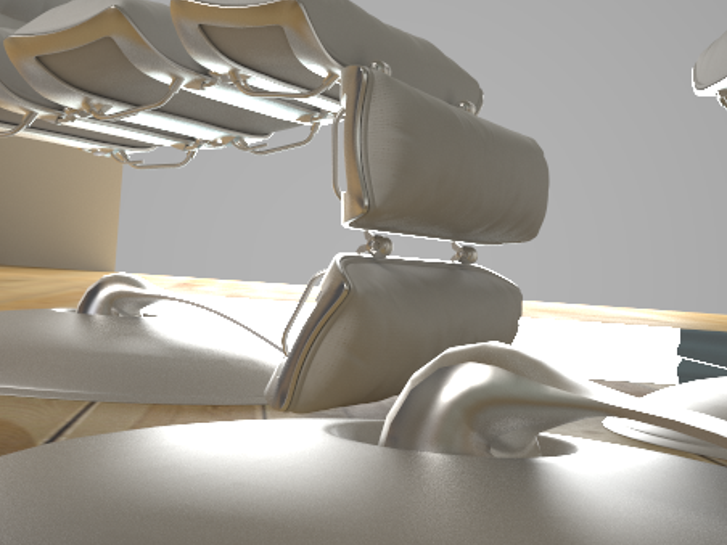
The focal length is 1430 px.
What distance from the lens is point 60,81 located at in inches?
51.2

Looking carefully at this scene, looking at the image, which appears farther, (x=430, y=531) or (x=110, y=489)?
(x=110, y=489)

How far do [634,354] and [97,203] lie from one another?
459 cm

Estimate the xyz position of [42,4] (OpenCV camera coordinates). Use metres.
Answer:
(-0.39, -0.33, 1.73)

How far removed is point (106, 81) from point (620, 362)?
1336 millimetres

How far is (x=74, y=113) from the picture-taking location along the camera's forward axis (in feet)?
4.56

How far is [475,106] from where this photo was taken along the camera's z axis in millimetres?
1655

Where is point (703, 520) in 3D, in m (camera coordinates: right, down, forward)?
(0.12, 0.09, 0.53)

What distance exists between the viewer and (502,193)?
55.7 inches

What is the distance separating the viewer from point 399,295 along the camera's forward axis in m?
1.25

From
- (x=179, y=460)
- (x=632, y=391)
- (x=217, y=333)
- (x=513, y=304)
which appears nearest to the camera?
(x=179, y=460)

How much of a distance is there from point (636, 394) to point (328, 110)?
0.54 metres

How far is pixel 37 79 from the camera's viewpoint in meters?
1.29

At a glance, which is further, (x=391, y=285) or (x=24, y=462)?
(x=391, y=285)

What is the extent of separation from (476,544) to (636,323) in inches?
167

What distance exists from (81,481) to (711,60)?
1137 mm

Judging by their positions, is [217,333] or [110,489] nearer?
[110,489]

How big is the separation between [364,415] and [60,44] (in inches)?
17.0

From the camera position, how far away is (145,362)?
52.6 inches

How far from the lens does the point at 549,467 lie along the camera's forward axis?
0.57 m

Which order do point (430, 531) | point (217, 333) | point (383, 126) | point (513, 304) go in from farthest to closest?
point (513, 304), point (217, 333), point (383, 126), point (430, 531)

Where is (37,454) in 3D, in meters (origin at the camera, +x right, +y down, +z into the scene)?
(-0.14, 0.08, 0.63)

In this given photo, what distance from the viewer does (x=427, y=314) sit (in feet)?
4.24
